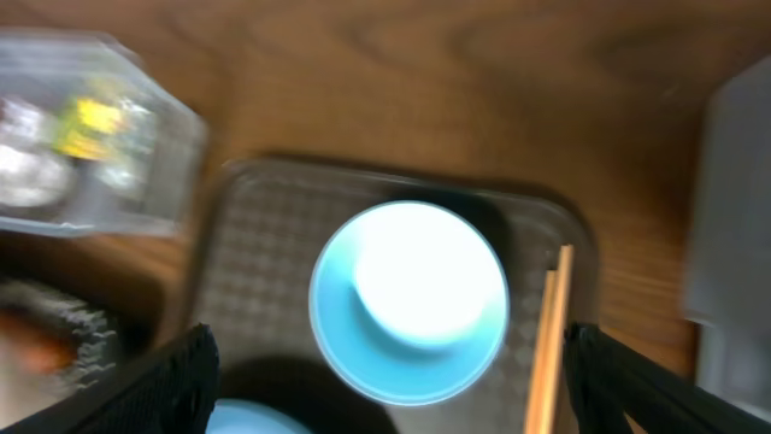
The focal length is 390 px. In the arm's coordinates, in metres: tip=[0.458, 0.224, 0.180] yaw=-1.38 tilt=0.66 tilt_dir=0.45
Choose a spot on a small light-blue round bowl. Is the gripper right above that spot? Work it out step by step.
Small light-blue round bowl: pixel (410, 303)
Going straight down, the gripper lands at: (434, 320)
Gap right in the image: about -0.017 m
Gap up in the image: about 0.011 m
Image right, in the arm's axes = (cos(yaw), sin(yaw)) = (cos(-1.38), sin(-1.38)) = (0.190, -0.982)
Image up, in the arm's axes = (-sin(yaw), cos(yaw)) = (0.982, 0.190)
Move = gap right * image right + gap up * image up = -0.017 * (0.190, -0.982) + 0.011 * (0.982, 0.190) = (0.008, 0.019) m
Target = tip + move = (0.458, 0.224) + (0.008, 0.019) = (0.466, 0.243) m
Distance to move = sqrt(0.008^2 + 0.019^2) = 0.021 m
Lined up (within 0.02 m)? 0.021 >= 0.02, so no
